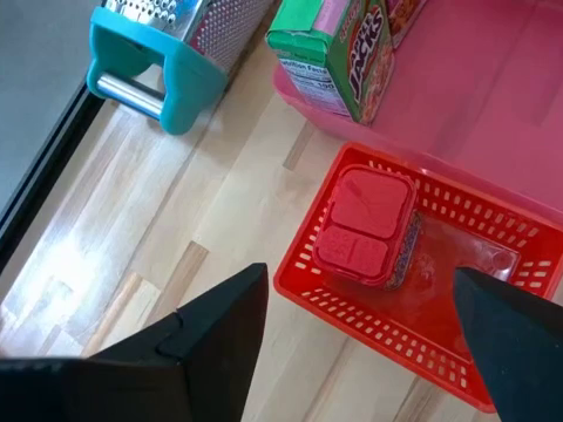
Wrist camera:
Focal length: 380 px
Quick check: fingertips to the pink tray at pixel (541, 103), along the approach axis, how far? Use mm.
203 mm
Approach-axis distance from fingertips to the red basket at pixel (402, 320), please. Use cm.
13.8 cm
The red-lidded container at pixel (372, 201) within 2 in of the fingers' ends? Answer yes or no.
no
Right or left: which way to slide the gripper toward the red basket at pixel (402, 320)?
right
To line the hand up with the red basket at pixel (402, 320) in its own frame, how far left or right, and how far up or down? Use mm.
right: 45 mm, down: 112 mm
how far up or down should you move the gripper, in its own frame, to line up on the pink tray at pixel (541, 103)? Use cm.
up: 3.7 cm
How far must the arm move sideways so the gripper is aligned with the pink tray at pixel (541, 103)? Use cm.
right: 15.2 cm
